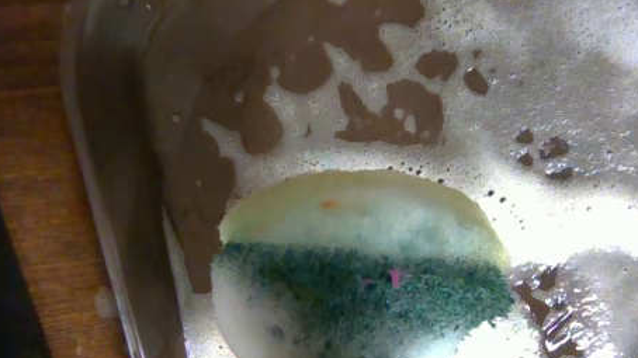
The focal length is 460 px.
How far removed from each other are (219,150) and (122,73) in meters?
0.033

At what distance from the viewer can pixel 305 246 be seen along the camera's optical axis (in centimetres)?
7.6

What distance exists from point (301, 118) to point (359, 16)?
0.032 m

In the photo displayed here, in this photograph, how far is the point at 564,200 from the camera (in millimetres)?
138

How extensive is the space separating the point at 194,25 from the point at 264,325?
0.089m

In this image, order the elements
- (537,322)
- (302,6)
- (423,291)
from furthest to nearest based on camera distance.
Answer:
(537,322) → (302,6) → (423,291)

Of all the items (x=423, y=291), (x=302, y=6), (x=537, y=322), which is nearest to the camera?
(x=423, y=291)

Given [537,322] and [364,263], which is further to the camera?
[537,322]

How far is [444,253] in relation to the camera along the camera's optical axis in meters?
0.076

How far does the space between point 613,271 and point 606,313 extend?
0.052ft

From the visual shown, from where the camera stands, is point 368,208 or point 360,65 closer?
point 368,208

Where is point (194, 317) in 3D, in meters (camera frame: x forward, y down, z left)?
(0.150, 0.045, 0.040)

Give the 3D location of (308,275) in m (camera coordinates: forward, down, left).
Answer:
(0.075, 0.016, 0.002)

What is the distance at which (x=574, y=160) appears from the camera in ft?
0.443

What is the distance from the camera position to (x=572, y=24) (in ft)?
0.414

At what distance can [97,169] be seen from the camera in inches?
5.53

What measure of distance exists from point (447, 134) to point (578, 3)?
0.051 meters

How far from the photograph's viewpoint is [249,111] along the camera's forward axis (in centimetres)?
13.4

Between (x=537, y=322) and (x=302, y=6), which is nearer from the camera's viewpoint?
(x=302, y=6)

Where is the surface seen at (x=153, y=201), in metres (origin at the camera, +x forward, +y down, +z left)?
(0.141, 0.007, 0.049)

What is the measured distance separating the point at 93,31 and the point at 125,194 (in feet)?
0.151

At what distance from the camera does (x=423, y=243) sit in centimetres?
7.6

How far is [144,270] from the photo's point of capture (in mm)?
147
